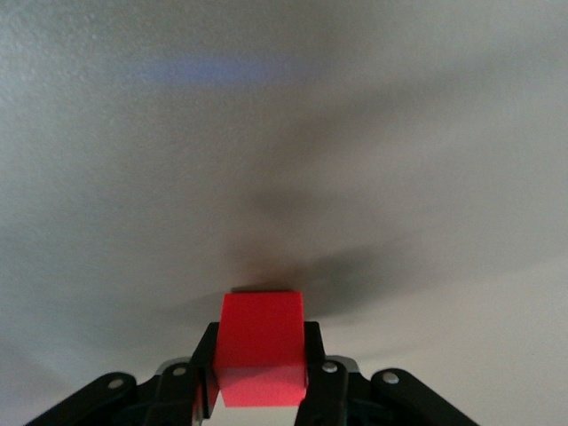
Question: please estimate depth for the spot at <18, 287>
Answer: 150 mm

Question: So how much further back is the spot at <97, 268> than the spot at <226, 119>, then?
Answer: 39 mm

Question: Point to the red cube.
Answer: <263, 349>

